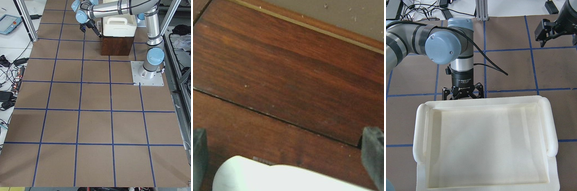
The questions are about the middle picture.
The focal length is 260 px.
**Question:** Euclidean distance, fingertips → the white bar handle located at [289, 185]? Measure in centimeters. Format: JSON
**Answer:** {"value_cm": 3.1}

